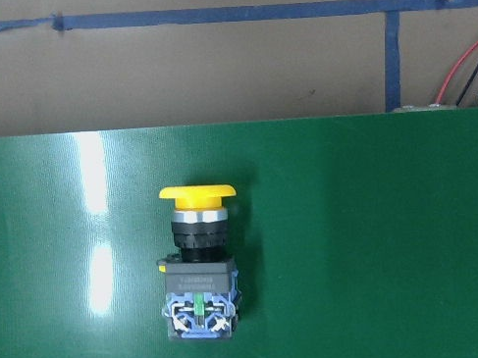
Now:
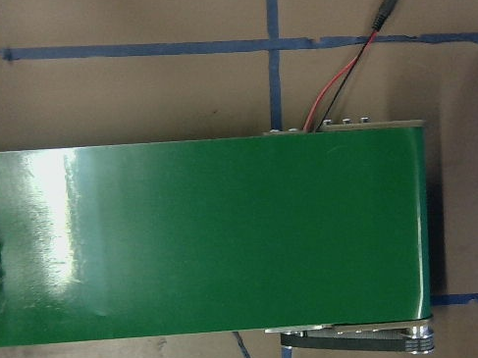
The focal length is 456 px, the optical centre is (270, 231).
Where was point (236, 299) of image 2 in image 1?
[349, 342]
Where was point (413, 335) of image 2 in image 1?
out of view
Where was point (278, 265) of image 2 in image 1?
[411, 295]
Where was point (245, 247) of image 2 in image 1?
[365, 268]
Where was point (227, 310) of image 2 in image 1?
[336, 357]
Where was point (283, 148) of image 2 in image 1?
[423, 128]
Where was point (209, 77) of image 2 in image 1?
[306, 48]
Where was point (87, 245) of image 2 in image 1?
[147, 260]
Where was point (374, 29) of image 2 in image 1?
out of view
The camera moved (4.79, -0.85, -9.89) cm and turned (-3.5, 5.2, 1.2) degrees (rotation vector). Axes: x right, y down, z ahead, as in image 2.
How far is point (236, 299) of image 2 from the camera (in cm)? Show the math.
In image 1: (349, 342)
Lens distortion: small
With the camera's turn undone = (349, 342) rotated by (3.5, -5.2, -1.2) degrees = (308, 311)
Shift in x = 308 - 236 = 72 px
Pixels from centre = 308 - 270 = 38 px
Depth = (focal length * move right - pixels from centre * move ahead) / shift = (456 * 4.79 - 38 * (-9.89)) / 72 = (2184.24 - (-375.82)) / 72 = 2560.06 / 72 = 35.6 cm
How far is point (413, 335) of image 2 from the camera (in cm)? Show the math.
In image 1: out of view, so can't triangulate
Depth by eye ~ 35.8 cm
